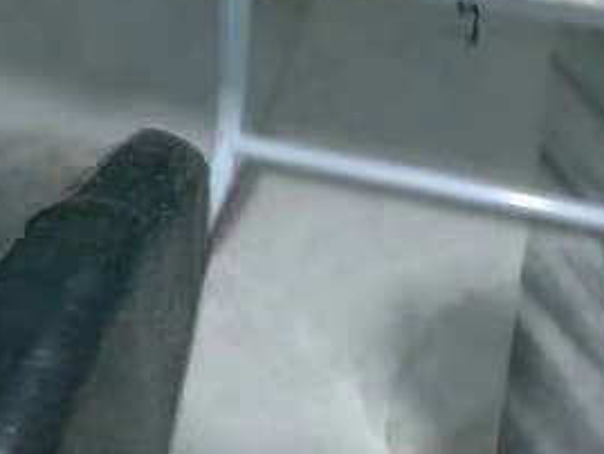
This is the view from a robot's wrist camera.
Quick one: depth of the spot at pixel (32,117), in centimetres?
About 98.9cm.
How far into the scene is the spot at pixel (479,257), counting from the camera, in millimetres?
858mm.
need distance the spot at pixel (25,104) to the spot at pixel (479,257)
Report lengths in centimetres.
Roughly 51.0cm.
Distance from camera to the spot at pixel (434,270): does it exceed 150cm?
Nope.
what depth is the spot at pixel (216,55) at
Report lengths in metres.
I'd estimate 1.010m.
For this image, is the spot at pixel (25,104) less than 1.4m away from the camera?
Yep.
